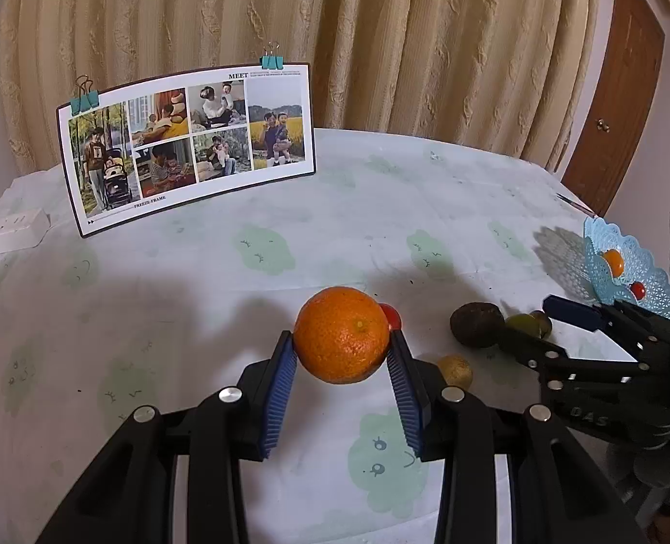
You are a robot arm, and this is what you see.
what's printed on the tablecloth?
pale green blobs with little faces
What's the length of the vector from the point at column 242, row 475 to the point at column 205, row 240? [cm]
About 19.5 centimetres.
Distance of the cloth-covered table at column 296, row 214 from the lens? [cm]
About 29.1 centimetres.
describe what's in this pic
A black two-jaw gripper is at an orange over a cloth-covered table, with other small produce, a second black gripper and a light blue basket to the right, and a photo collage in front of a beige curtain behind.
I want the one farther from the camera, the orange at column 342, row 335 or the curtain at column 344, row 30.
The curtain.
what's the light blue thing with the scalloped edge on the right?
It's a lacy-looking basket or bowl with a few small orange and red items in it.
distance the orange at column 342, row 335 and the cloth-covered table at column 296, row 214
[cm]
About 20.8 centimetres.
